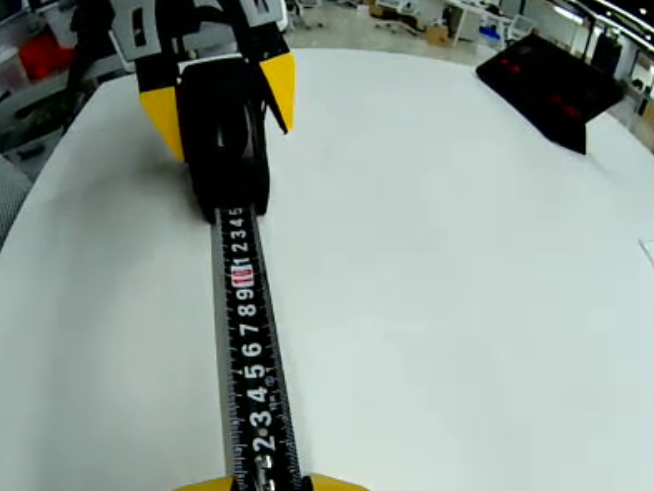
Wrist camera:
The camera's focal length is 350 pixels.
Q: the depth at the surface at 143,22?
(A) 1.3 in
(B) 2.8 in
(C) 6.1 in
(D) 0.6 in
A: C
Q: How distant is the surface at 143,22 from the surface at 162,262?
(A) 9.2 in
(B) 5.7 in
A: B
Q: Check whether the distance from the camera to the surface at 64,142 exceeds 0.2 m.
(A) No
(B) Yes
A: B
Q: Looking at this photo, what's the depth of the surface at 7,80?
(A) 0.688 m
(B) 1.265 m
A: A
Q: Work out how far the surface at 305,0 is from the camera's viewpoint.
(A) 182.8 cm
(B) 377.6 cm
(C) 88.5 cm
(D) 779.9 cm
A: B
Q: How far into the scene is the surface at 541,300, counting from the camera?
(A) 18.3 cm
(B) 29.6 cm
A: A
